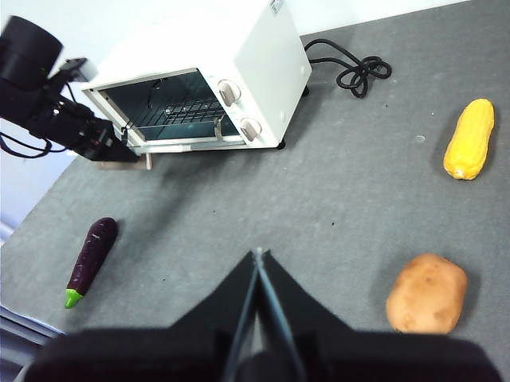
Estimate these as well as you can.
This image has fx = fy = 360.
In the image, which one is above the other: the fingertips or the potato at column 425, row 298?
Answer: The fingertips.
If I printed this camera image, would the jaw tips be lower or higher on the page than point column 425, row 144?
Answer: Lower.
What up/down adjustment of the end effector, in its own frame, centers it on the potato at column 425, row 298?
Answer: Down 14.5 cm.
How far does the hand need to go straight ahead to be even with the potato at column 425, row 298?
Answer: ~16.3 cm.
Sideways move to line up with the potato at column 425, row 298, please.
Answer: Right 15.4 cm.
